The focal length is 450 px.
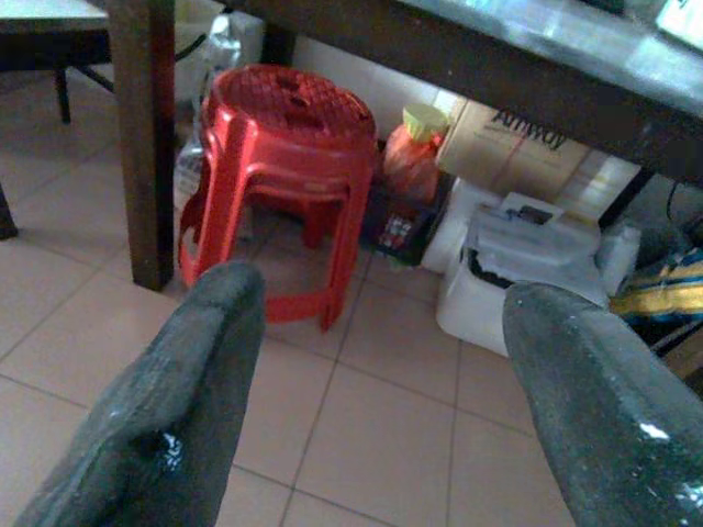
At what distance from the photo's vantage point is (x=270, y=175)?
2.228 ft

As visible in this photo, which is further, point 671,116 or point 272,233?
point 272,233

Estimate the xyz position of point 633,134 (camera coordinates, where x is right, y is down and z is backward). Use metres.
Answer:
(0.336, -0.155, -0.535)

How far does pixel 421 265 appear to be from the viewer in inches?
48.41

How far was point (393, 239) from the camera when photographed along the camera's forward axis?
1.195 m

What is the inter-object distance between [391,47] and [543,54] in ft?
0.551

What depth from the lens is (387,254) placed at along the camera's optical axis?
122.9cm

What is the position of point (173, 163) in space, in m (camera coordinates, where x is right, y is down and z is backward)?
(-0.311, -0.172, -0.766)

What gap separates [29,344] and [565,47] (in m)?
0.942

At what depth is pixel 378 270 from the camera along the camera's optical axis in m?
1.194

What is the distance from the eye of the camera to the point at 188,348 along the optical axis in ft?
0.214

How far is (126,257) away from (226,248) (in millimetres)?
342

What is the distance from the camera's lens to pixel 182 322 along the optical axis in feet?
0.233

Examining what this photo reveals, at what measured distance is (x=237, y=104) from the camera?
2.240ft

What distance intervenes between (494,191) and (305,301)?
53.1 cm

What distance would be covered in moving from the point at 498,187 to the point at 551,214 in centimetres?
13.7

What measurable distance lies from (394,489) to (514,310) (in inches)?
32.74

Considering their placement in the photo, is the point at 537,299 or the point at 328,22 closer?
the point at 537,299

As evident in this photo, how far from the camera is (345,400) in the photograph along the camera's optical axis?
35.84 inches

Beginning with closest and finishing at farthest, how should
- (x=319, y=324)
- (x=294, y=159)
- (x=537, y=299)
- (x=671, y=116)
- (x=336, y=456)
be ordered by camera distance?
(x=537, y=299) < (x=671, y=116) < (x=294, y=159) < (x=336, y=456) < (x=319, y=324)

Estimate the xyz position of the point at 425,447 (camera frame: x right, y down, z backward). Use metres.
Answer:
(0.142, 0.368, -0.892)

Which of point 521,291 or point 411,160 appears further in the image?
point 411,160

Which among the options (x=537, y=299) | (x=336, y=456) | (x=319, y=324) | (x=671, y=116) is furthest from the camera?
(x=319, y=324)
